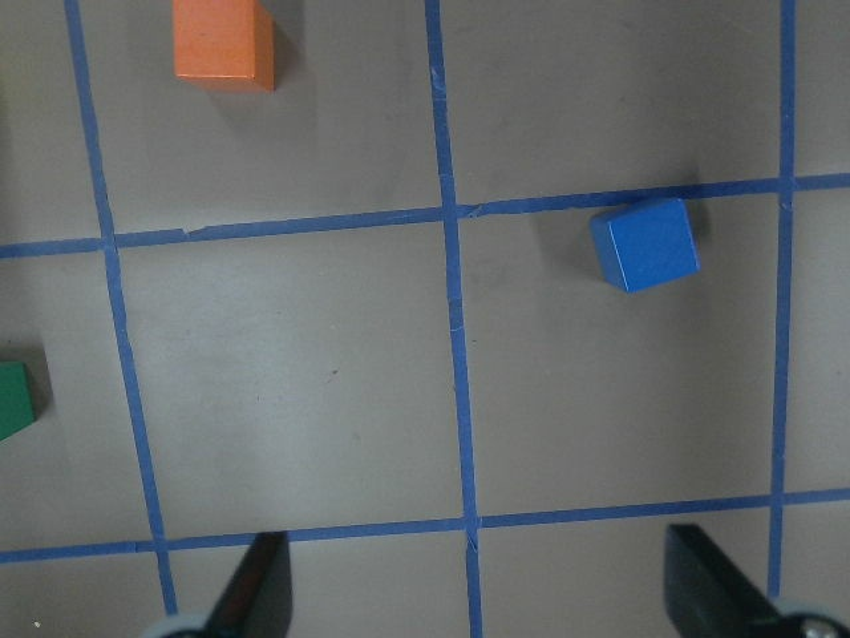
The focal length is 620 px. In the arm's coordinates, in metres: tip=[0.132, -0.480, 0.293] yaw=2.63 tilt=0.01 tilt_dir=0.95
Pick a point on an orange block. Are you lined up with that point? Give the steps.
Orange block: at (222, 36)
Going straight down, the gripper lands at: (448, 352)
Offset right in the picture ≈ -0.132 m
Offset up in the picture ≈ 0.205 m
Picture right, in the arm's axes = (cos(yaw), sin(yaw)) = (cos(2.63), sin(2.63)) = (-0.872, 0.490)
Picture up, in the arm's axes = (-sin(yaw), cos(yaw)) = (-0.490, -0.872)
Move = offset right * picture right + offset up * picture up = -0.132 * (-0.872, 0.490) + 0.205 * (-0.490, -0.872) = (0.015, -0.243) m
New position = tip + move = (0.132, -0.480) + (0.015, -0.243) = (0.147, -0.723) m
Distance to move = sqrt(0.015^2 + (-0.243)^2) = 0.243 m
Lined up (within 0.02 m)? 0.243 >= 0.02, so no
